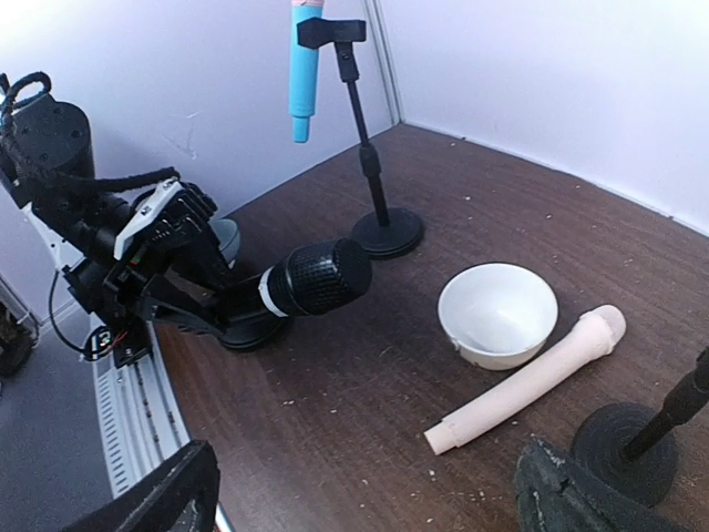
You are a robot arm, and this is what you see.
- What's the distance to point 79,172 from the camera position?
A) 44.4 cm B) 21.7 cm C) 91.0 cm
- B) 21.7 cm
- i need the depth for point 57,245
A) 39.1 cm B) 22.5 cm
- A) 39.1 cm
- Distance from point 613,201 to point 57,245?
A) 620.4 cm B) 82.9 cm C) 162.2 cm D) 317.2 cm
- B) 82.9 cm
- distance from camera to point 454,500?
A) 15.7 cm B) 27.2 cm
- B) 27.2 cm
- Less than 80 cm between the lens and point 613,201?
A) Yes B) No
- A) Yes
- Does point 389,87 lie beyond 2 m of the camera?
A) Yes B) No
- B) No
